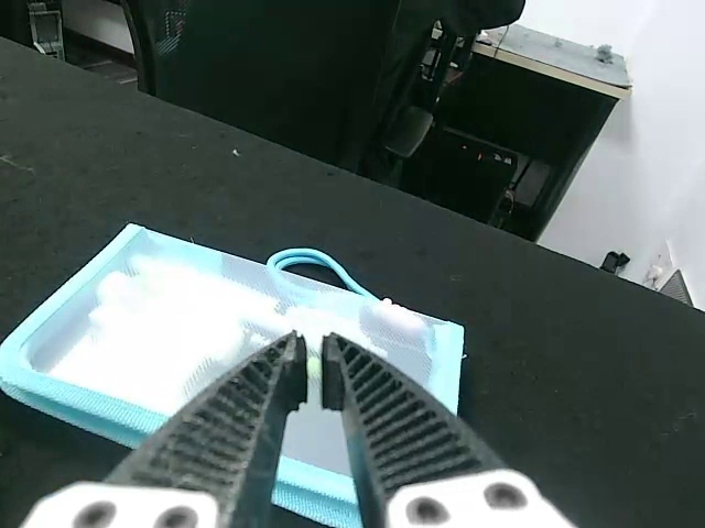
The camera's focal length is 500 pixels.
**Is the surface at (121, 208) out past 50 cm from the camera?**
Nope

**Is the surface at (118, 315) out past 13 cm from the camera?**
Yep

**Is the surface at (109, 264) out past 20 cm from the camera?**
Yep

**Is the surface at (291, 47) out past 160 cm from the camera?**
Nope

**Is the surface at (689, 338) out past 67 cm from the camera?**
Nope

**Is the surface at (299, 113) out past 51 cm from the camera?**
Yep

